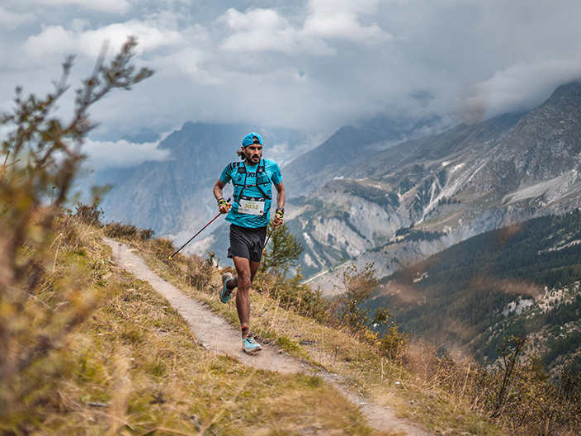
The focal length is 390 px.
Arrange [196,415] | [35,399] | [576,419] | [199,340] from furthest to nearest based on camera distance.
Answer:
[576,419]
[199,340]
[196,415]
[35,399]

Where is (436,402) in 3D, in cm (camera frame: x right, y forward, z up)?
(198, 537, -251)

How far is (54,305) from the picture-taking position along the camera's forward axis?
202cm

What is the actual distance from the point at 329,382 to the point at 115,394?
3.57m

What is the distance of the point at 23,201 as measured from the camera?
4.08 ft

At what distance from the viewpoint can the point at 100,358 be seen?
299 centimetres

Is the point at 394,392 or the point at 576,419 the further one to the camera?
the point at 576,419

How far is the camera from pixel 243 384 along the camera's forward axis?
4186 mm

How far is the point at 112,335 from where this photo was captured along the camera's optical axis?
4.06 m

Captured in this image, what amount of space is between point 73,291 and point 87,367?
135cm

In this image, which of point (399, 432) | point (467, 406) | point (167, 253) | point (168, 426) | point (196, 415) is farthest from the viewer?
point (167, 253)

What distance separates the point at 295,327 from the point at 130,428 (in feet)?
21.7

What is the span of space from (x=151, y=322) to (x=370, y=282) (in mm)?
13029

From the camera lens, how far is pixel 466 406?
535 centimetres

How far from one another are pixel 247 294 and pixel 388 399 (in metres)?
2.89

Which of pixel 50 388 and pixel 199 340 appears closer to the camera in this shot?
pixel 50 388

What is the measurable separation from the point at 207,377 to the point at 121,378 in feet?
5.01

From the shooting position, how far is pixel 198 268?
46.1 feet

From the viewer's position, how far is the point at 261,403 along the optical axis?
12.7ft

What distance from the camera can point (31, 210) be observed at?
151cm

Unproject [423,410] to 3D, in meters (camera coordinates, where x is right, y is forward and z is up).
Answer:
(1.69, 5.00, -2.45)

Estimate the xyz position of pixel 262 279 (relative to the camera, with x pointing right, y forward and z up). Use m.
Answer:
(-1.19, 15.93, -2.53)
